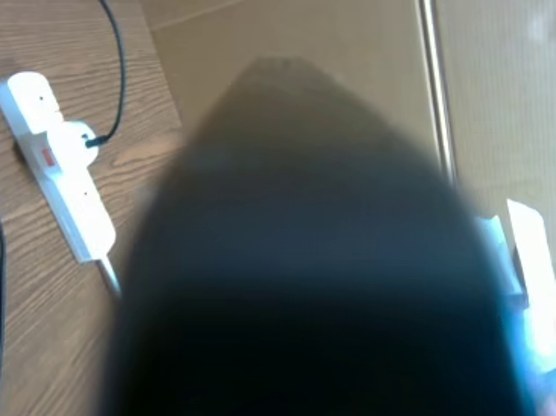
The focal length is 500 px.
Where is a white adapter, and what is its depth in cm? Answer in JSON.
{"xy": [52, 138], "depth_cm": 48.9}
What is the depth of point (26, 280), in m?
0.495
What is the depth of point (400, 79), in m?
0.791
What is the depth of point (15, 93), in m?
0.489
